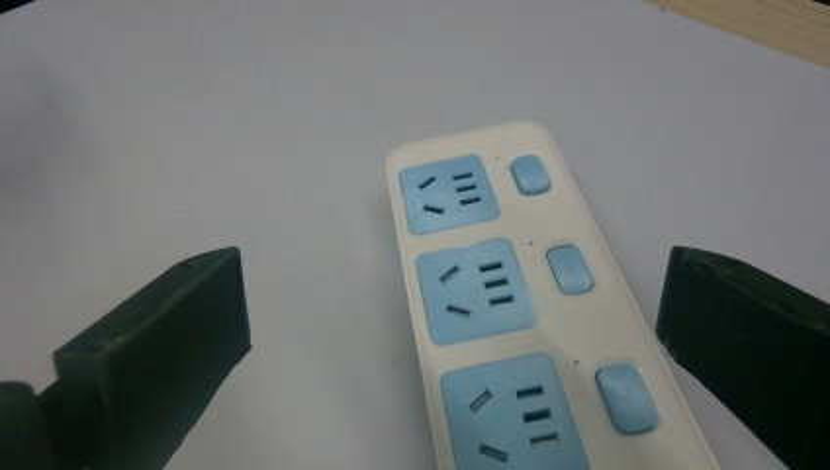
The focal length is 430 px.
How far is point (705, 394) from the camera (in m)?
0.136
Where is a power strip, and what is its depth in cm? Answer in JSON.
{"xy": [554, 396], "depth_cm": 11.8}
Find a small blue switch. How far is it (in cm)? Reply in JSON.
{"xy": [529, 171], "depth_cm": 16.2}
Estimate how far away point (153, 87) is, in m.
0.284
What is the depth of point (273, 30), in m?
0.305
